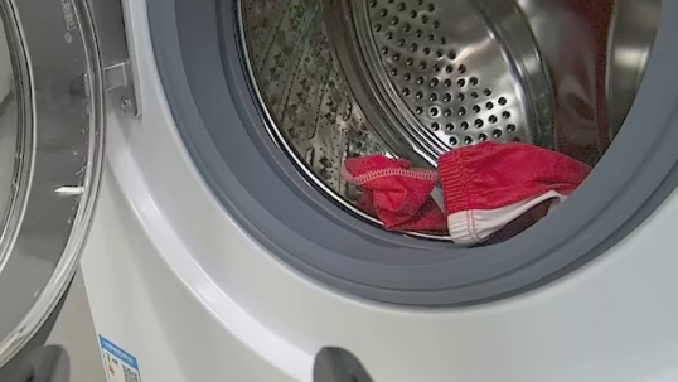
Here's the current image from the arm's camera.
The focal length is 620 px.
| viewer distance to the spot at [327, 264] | 43.9 cm |
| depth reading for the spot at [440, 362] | 41.1 cm |
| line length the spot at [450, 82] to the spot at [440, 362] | 41.3 cm |
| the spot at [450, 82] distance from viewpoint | 75.6 cm |
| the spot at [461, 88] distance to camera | 75.1 cm |
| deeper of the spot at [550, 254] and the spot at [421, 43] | The spot at [421, 43] |
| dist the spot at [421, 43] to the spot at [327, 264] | 39.7 cm |
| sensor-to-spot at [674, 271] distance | 32.3 cm |
